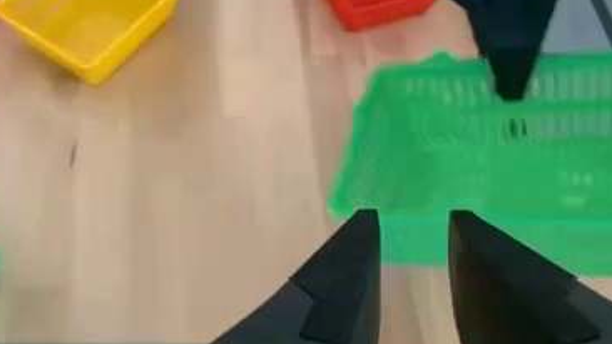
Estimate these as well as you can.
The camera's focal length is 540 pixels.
**Question:** How far is the spot at pixel 490,234 from me, looking through this camera?
A) 15.5 cm
B) 9.2 cm
**Answer:** B

**Question:** In this picture, how far from the camera is the spot at pixel 490,179?
A) 49.3 cm
B) 29.8 cm
**Answer:** B

**Question:** The spot at pixel 544,336 and the spot at pixel 315,59: which one is nearer to the camera?
A) the spot at pixel 544,336
B) the spot at pixel 315,59
**Answer:** A

**Question:** Using depth, how far is the spot at pixel 507,319 from the spot at pixel 490,179?
A) 2.4 cm
B) 5.1 cm
C) 23.8 cm
D) 11.1 cm
**Answer:** C

